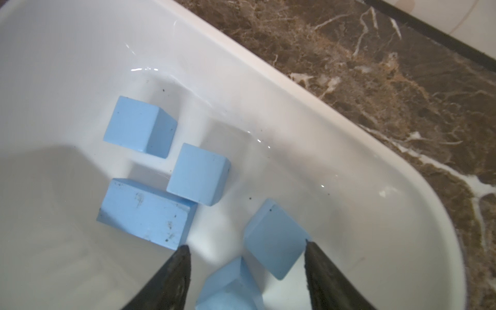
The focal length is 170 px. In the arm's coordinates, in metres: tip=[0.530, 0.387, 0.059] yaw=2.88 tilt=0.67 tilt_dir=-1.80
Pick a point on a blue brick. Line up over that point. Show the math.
Blue brick: at (230, 291)
Spot straight below the gripper: (248, 247)
Offset right in the picture ≈ -0.011 m
Offset up in the picture ≈ -0.022 m
Picture right, in the arm's axes = (cos(yaw), sin(yaw)) = (cos(2.88), sin(2.88)) = (-0.966, 0.259)
Picture up, in the arm's axes = (-sin(yaw), cos(yaw)) = (-0.259, -0.966)
Move = offset right × picture right + offset up × picture up = -0.011 × (-0.966, 0.259) + (-0.022) × (-0.259, -0.966) = (0.016, 0.018) m
Goal = tip + move = (0.530, 0.387) + (0.016, 0.018) = (0.546, 0.405) m
Length of the move = √(0.016² + 0.018²) = 0.024 m
Lined up already (within 0.02 m)? 0.024 ≥ 0.02, so no
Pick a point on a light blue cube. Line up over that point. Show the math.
Light blue cube: at (142, 127)
Spot straight below the gripper: (248, 247)
Offset right in the picture ≈ -0.070 m
Offset up in the picture ≈ 0.068 m
Picture right, in the arm's axes = (cos(yaw), sin(yaw)) = (cos(2.88), sin(2.88)) = (-0.966, 0.259)
Picture up, in the arm's axes = (-sin(yaw), cos(yaw)) = (-0.259, -0.966)
Move = offset right × picture right + offset up × picture up = -0.070 × (-0.966, 0.259) + 0.068 × (-0.259, -0.966) = (0.050, -0.084) m
Goal = tip + move = (0.530, 0.387) + (0.050, -0.084) = (0.580, 0.303) m
Length of the move = √(0.050² + (-0.084)²) = 0.098 m
Lined up already (within 0.02 m)? 0.098 ≥ 0.02, so no
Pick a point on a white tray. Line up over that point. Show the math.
White tray: at (85, 52)
Spot straight below the gripper: (248, 247)
Offset right in the picture ≈ -0.123 m
Offset up in the picture ≈ 0.124 m
Picture right, in the arm's axes = (cos(yaw), sin(yaw)) = (cos(2.88), sin(2.88)) = (-0.966, 0.259)
Picture up, in the arm's axes = (-sin(yaw), cos(yaw)) = (-0.259, -0.966)
Move = offset right × picture right + offset up × picture up = -0.123 × (-0.966, 0.259) + 0.124 × (-0.259, -0.966) = (0.087, -0.152) m
Goal = tip + move = (0.530, 0.387) + (0.087, -0.152) = (0.617, 0.235) m
Length of the move = √(0.087² + (-0.152)²) = 0.175 m
Lined up already (within 0.02 m)? 0.175 ≥ 0.02, so no
